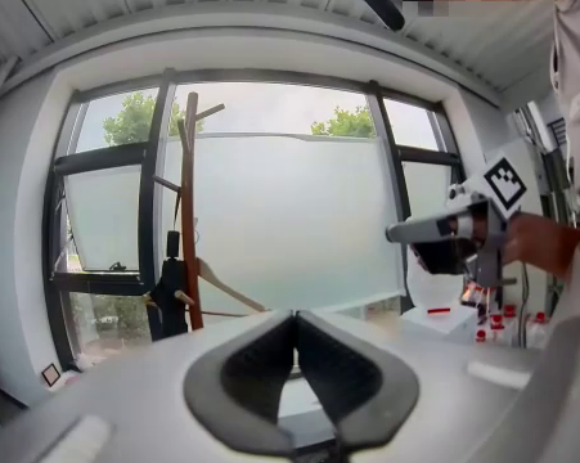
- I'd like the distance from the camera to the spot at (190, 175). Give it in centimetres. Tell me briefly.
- The distance between the lens and the spot at (190, 175) is 46.6 cm.
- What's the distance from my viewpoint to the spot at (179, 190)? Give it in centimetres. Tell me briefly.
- The spot at (179, 190) lies at roughly 45.9 cm from the camera.
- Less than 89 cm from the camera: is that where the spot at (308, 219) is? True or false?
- false
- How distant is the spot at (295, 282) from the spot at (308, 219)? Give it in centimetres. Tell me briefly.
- The straight-line distance between the spot at (308, 219) and the spot at (295, 282) is 41.9 cm.
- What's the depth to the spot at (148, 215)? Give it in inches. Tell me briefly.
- The spot at (148, 215) has a depth from the camera of 38.5 in.
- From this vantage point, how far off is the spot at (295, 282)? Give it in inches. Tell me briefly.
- Relative to the camera, the spot at (295, 282) sits at a depth of 48.7 in.
